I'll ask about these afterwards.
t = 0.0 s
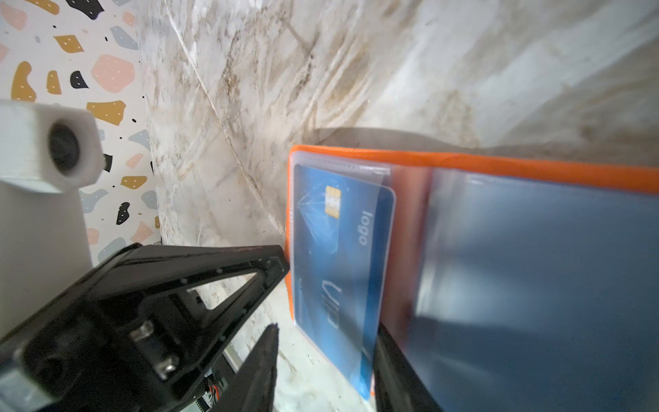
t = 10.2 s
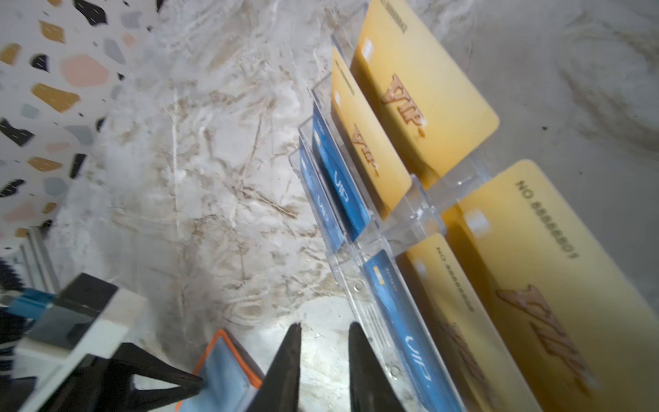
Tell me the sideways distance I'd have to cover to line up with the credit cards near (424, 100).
4.4 centimeters to the right
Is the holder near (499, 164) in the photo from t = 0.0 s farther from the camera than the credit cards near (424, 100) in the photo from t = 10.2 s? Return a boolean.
False
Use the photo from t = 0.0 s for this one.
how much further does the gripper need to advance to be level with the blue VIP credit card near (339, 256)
1.4 centimeters
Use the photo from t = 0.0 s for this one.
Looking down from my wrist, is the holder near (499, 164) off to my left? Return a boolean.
False
